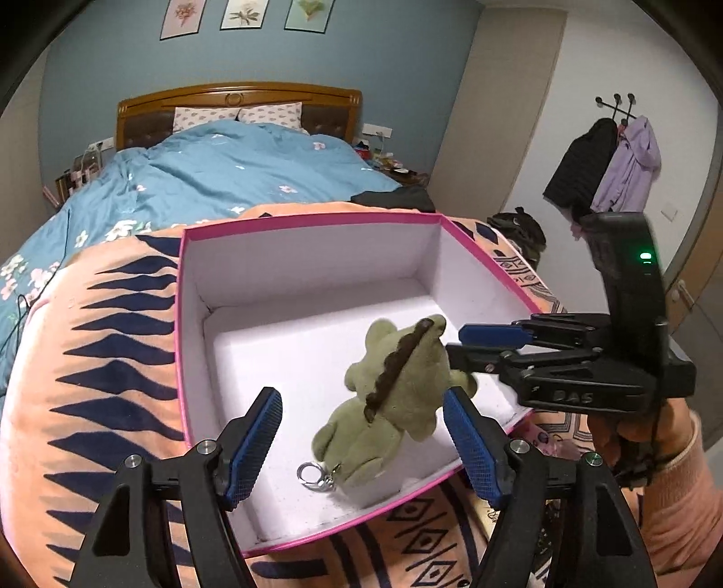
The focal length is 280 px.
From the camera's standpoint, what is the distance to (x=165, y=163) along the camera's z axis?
0.78 metres

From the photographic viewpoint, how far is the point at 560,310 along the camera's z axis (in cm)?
44.7

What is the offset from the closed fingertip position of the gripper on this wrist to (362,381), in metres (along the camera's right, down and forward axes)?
(-0.001, 0.001, 0.030)

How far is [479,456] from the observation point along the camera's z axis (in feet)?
0.25

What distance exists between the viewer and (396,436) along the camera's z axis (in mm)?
148

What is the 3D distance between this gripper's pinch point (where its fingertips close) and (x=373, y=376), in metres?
0.03

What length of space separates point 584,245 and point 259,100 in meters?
2.17

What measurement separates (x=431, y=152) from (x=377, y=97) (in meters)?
0.71

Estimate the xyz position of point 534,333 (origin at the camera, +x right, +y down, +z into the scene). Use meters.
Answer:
(0.132, 0.011, 0.186)

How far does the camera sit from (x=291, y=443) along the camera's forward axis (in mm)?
201

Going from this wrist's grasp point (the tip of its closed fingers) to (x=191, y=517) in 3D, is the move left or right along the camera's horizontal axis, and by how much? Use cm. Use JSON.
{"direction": "left", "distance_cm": 4.1}

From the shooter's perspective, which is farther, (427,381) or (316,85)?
(316,85)

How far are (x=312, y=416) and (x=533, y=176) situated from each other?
74.33 inches

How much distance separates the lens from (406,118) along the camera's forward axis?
1784mm

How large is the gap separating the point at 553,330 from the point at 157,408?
32.7 centimetres

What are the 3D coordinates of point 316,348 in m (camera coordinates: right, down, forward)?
(-0.046, 0.029, 0.271)

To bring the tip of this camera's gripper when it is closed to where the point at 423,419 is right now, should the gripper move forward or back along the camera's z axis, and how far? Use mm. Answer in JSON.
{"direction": "forward", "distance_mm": 22}

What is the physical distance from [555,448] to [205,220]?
78.0 cm

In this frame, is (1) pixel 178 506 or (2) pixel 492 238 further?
(2) pixel 492 238

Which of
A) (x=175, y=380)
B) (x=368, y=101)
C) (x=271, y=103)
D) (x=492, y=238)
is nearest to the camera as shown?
(x=175, y=380)

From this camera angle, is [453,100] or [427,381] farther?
[453,100]

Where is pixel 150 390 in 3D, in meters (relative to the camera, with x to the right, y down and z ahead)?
(-0.192, 0.063, 0.191)

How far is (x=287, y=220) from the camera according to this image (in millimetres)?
231

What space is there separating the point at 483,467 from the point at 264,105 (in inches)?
79.01

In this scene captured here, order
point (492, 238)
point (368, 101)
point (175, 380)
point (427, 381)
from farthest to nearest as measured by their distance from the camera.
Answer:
1. point (368, 101)
2. point (492, 238)
3. point (175, 380)
4. point (427, 381)

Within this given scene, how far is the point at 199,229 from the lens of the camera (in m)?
0.20

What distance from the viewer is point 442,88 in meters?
1.62
